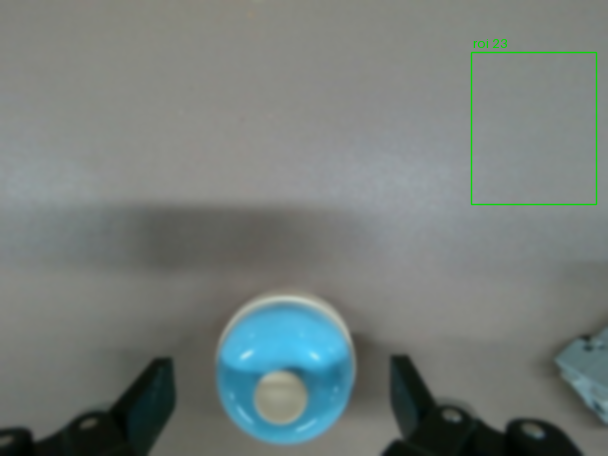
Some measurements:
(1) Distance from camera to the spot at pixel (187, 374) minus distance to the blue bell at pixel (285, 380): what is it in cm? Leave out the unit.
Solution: 4.1
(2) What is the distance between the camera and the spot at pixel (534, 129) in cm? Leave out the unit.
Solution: 17.0
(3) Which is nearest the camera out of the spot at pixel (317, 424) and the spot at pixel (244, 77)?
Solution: spot at pixel (317, 424)
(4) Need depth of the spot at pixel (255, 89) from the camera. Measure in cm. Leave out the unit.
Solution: 17.0
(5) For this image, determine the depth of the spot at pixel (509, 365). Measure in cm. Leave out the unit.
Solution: 17.5
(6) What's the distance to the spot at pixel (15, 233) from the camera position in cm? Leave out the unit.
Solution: 17.3
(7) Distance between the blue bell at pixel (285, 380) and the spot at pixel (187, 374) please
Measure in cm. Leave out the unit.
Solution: 6.6
